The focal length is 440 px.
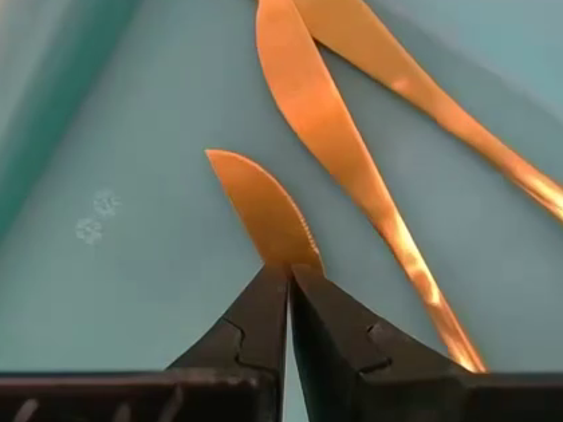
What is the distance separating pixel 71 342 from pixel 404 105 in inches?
4.58

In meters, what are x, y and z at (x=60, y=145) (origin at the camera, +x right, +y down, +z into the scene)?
(-0.062, -0.018, 0.117)

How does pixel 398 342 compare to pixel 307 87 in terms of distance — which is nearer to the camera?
pixel 398 342

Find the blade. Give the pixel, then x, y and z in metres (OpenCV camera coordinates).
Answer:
(283, 253), at (0.000, 0.011, 0.115)

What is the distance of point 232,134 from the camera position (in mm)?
114

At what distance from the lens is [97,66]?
11.3cm

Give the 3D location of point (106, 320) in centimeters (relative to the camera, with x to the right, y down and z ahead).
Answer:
(-5.2, 3.3, 12.5)

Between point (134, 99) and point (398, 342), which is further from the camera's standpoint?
point (134, 99)

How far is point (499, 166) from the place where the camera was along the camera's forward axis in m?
0.109

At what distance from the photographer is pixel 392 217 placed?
0.112 meters

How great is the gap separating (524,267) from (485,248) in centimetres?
1.0

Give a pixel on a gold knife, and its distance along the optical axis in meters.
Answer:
(264, 208), 0.114 meters

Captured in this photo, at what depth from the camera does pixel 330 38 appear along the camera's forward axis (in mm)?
107

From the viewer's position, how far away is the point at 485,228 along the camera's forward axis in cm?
11.2

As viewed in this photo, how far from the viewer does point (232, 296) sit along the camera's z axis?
12.1cm

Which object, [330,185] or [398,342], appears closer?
[398,342]

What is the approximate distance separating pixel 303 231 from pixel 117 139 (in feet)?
0.186

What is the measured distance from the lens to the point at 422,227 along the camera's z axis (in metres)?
0.114
